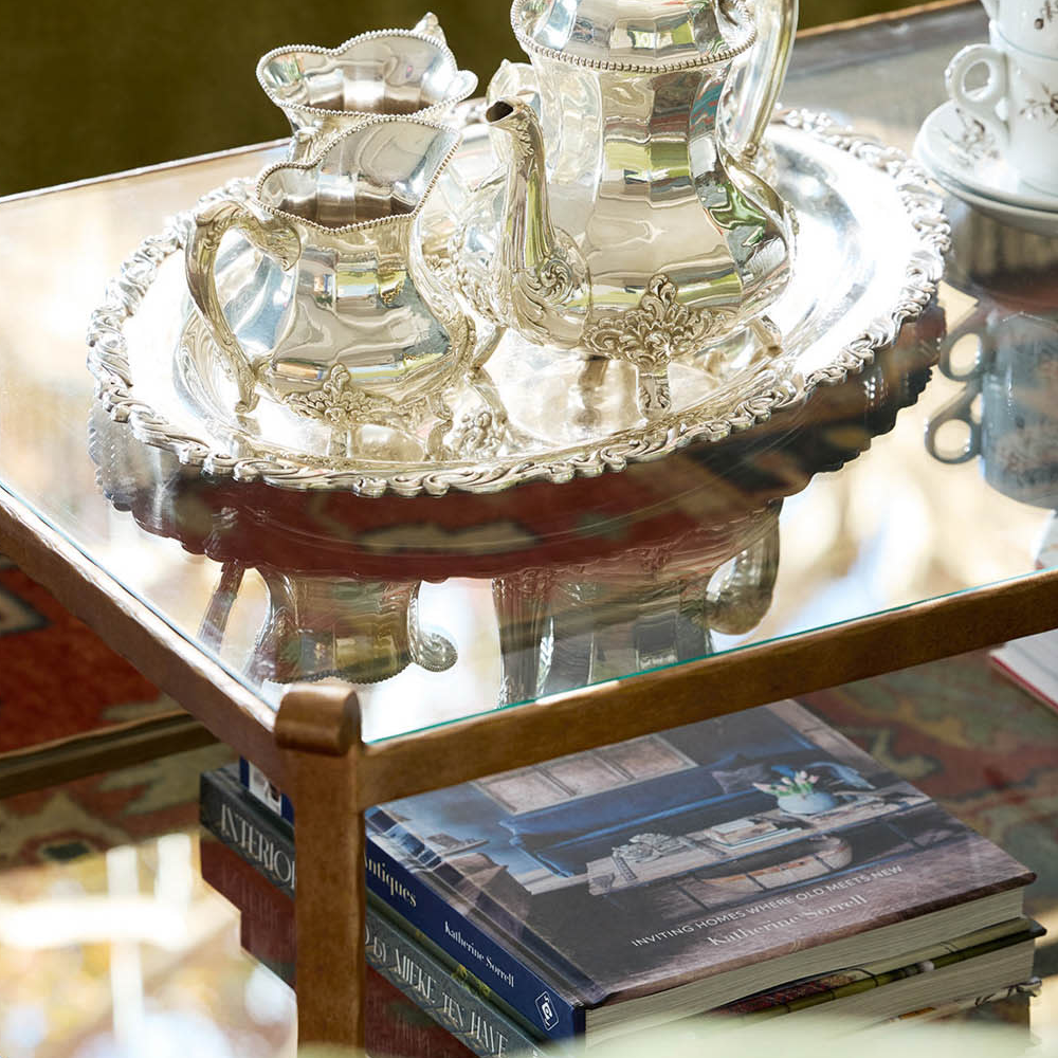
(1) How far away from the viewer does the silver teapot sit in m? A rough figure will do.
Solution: Approx. 1.6 m
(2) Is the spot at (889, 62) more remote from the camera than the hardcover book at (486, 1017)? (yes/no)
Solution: Yes
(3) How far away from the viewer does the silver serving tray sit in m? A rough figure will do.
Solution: Approx. 1.6 m
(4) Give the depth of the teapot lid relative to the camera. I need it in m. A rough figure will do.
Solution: Approx. 1.6 m
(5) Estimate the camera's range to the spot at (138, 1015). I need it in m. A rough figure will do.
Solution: Approx. 1.7 m
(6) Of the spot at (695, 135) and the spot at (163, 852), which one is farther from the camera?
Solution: The spot at (163, 852)
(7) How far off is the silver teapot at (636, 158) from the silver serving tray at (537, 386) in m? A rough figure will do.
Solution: Approx. 0.1 m
